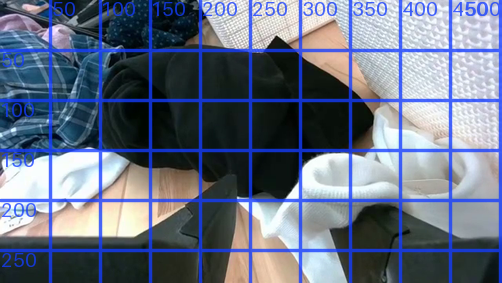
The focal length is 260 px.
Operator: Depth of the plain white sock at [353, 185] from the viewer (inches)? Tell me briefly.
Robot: Somewhere near 3.0 inches.
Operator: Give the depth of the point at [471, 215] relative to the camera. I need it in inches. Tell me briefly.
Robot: 5.2 inches.
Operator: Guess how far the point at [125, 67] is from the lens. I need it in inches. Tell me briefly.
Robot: Maybe 10.0 inches.
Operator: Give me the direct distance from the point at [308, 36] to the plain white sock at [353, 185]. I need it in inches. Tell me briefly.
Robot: Close to 13.6 inches.
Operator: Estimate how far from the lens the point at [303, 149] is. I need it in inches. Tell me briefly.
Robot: The point at [303, 149] sits about 7.7 inches away.
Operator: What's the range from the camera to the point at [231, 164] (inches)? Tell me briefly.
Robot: The camera is 7.3 inches from the point at [231, 164].
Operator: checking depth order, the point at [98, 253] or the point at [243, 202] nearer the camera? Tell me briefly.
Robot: It's the point at [98, 253].
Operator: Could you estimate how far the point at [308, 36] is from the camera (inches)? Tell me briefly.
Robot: Its depth is about 14.6 inches.
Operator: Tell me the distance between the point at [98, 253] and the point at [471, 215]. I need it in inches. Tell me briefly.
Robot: Looks like 6.7 inches.
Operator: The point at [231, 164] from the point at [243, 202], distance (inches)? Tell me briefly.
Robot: It's about 1.3 inches.
